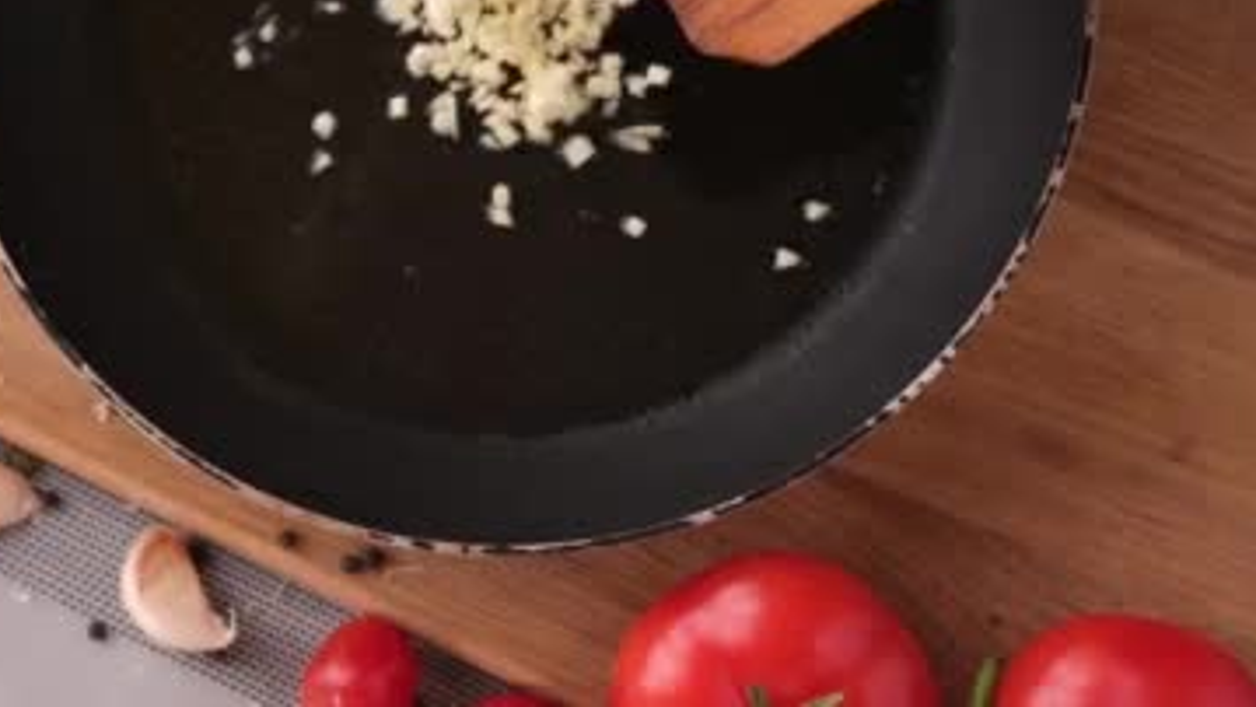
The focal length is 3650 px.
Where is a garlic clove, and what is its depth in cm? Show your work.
Position in the image: (173, 596)
Edges: (138, 537), (211, 652)
Span in the image = sqrt((211 - 138)^2 + (652 - 537)^2) = 136 px
Physical span: about 3.0 cm
Depth = focal length * physical span / span in the image = 3650 * 3.0 / 136 = 80.5 cm
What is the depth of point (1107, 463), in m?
0.778
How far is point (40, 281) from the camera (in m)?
0.774
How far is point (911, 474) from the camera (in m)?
0.778
